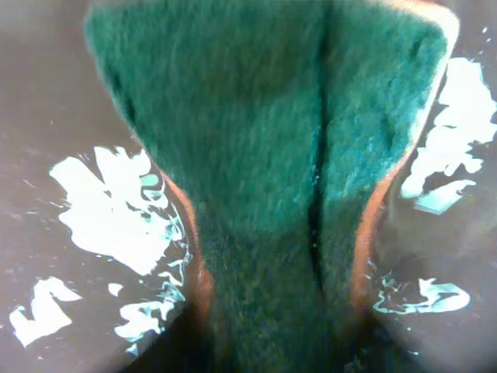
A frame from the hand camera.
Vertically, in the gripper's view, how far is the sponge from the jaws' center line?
up 5.9cm
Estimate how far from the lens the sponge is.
approximately 6.2cm
